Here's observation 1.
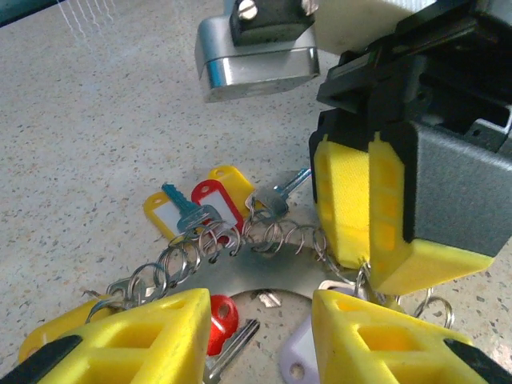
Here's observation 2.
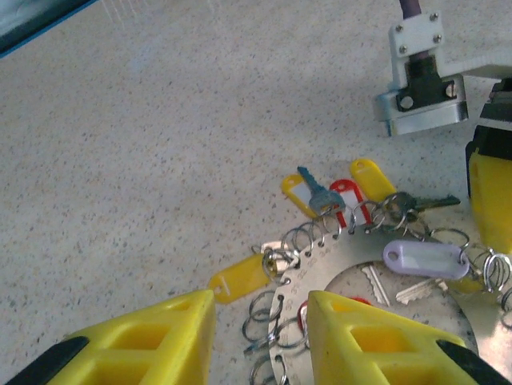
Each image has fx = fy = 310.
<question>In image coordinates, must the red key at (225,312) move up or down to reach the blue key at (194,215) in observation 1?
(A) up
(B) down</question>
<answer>A</answer>
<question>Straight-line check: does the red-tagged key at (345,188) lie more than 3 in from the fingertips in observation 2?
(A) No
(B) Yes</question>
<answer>B</answer>
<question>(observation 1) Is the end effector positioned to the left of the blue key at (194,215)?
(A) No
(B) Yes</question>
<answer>A</answer>
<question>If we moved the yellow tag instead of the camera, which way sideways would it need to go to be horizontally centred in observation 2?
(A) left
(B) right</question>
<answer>A</answer>
